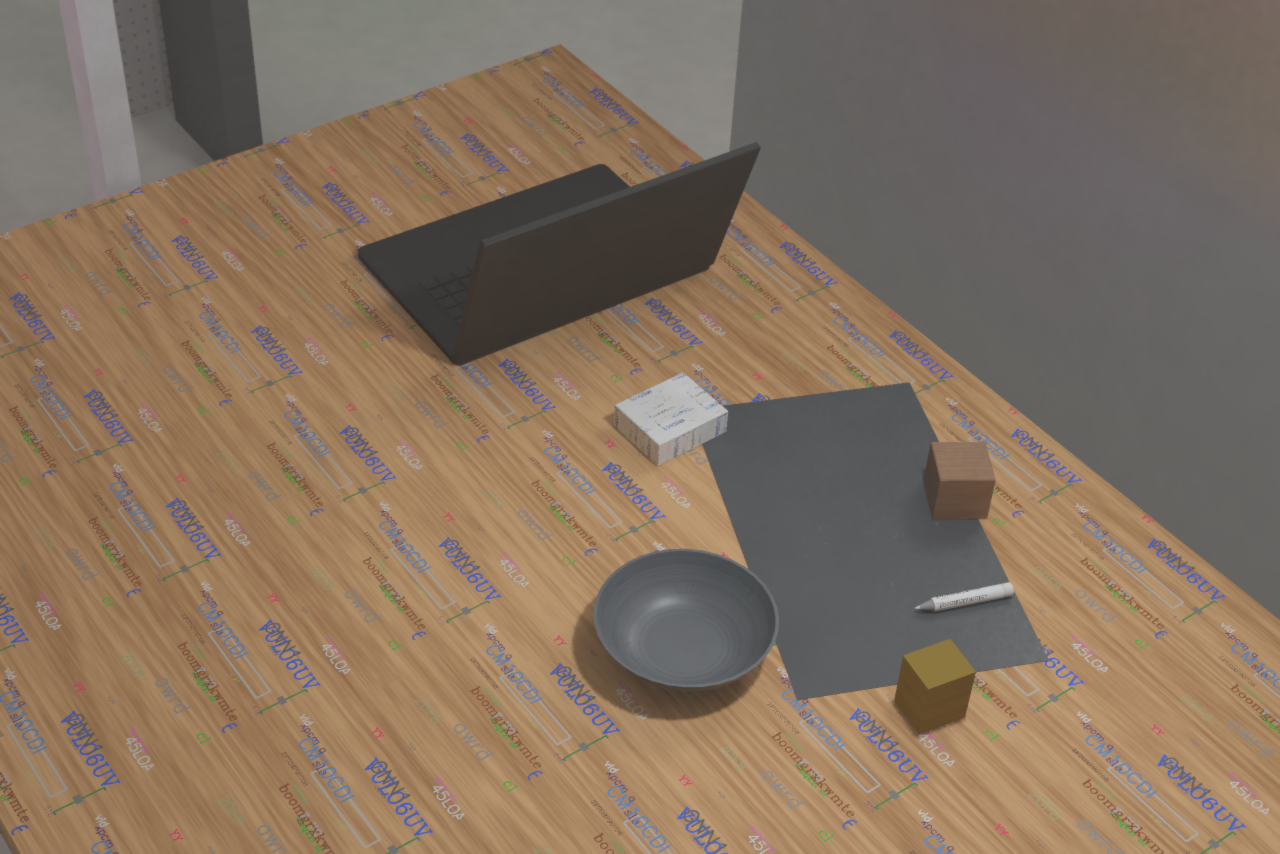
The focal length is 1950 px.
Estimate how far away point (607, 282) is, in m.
2.035
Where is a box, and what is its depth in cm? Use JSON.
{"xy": [670, 418], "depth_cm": 191.7}
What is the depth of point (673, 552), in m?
1.768
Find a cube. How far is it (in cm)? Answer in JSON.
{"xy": [959, 480], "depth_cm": 183.5}
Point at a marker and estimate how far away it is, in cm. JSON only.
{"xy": [968, 597], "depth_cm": 178.0}
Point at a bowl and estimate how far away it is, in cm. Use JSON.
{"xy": [686, 619], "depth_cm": 175.7}
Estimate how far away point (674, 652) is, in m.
1.727
